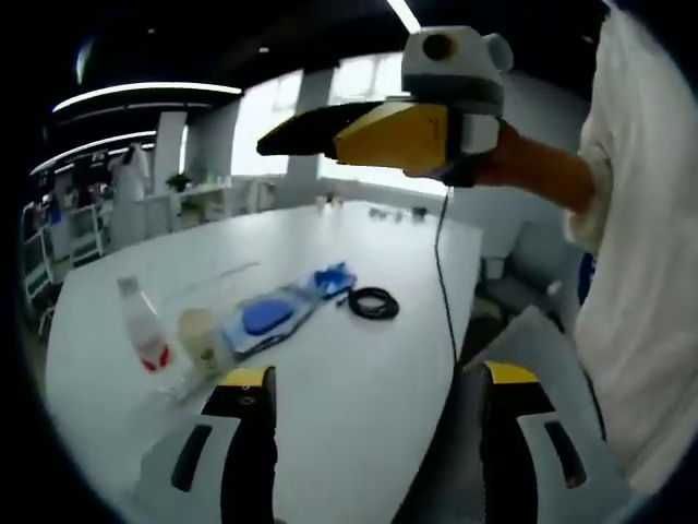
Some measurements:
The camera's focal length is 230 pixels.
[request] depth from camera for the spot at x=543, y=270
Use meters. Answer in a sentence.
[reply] The camera is separated from the spot at x=543, y=270 by 1.363 meters.
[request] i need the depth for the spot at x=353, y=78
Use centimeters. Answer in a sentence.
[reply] The depth of the spot at x=353, y=78 is 220.6 centimeters.
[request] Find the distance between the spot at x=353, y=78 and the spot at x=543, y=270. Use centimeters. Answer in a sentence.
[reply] distance from the spot at x=353, y=78 to the spot at x=543, y=270 is roughly 298.6 centimeters
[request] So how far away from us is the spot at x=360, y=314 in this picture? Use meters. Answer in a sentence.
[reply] The z-distance from the camera to the spot at x=360, y=314 is 0.456 meters.
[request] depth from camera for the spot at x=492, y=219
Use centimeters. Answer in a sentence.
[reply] Looking through the camera, the spot at x=492, y=219 is about 209.1 centimeters away.
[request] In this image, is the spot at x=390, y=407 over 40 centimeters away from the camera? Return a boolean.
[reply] False
